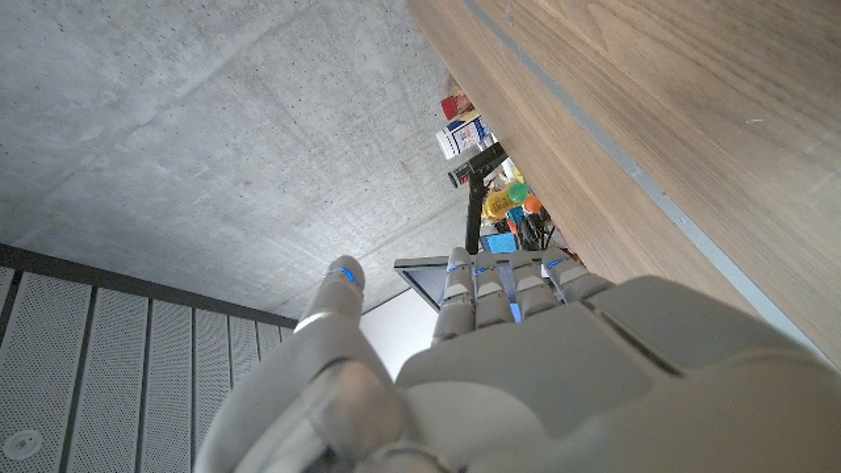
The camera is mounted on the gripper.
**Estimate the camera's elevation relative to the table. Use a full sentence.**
The lens's height over the table is 0.181 metres.

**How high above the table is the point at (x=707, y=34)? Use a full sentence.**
Relative to the table, the height of the point at (x=707, y=34) is 0.000 metres.

